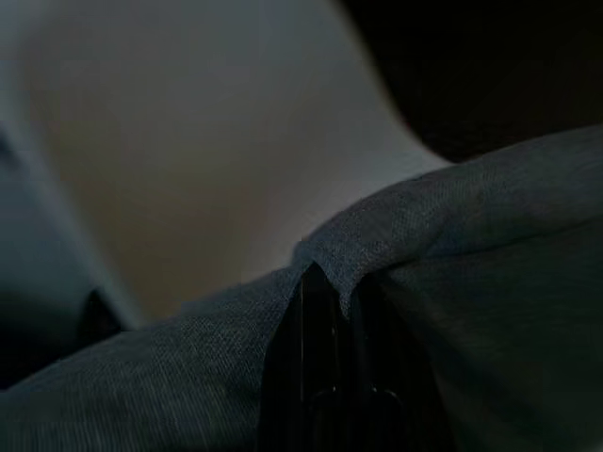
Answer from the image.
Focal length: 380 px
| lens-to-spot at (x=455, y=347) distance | 10.1 cm. |
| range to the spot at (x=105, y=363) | 9.3 cm. |
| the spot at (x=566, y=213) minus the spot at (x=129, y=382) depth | 2.7 cm. |
